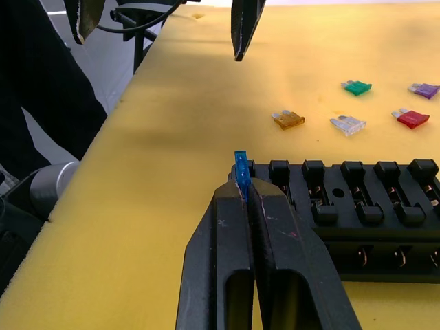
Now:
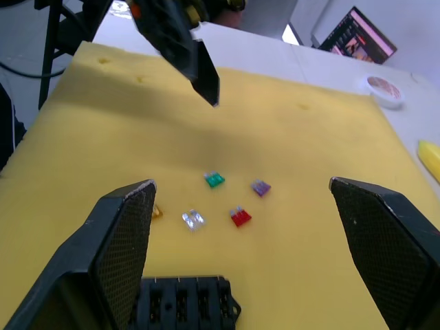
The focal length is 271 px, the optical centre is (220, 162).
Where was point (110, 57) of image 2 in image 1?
[202, 12]
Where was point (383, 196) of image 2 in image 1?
on the gripper
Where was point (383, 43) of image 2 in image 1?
out of view
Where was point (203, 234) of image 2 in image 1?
[367, 136]
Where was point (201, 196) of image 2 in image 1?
[346, 103]
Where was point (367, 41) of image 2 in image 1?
out of view
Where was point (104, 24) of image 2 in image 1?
out of view
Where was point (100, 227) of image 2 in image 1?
on the gripper
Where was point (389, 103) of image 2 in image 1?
out of view
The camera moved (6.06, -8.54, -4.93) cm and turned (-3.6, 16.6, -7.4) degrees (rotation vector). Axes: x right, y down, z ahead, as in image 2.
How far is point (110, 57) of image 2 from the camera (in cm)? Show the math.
Match in image 1: (202, 12)
Lens distortion: small
Corrected for the turn = (202, 12) rotated by (3.6, -16.6, 7.4) degrees = (140, -27)
Disparity in y = -27 − 57 = -84 px
Pixels from centre = -27 − 162 = -189 px
Depth = (focal length × move down − pixels from centre × move ahead) / disparity = (271 × (-8.54) − (-189) × (-4.93)) / (-84) = (-2314.34 − 931.77) / (-84) = -3246.11 / (-84) = 38.6 cm
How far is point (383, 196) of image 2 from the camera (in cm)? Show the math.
Match in image 1: it moves with the camera, so can't triangulate
Depth by eye ≈ 7.3 cm
